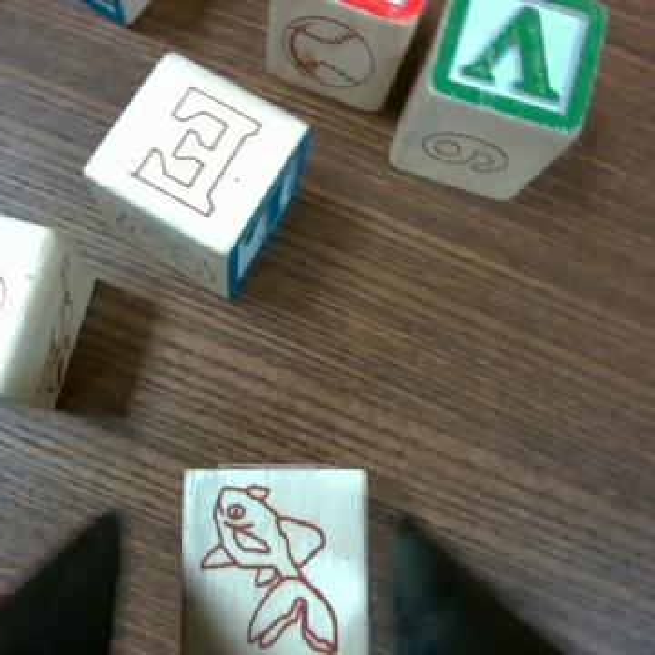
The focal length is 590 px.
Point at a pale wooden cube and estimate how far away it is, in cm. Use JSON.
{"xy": [499, 102], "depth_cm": 11.1}
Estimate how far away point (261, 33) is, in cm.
14.8
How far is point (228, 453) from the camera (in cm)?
12.6
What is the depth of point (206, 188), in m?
0.106
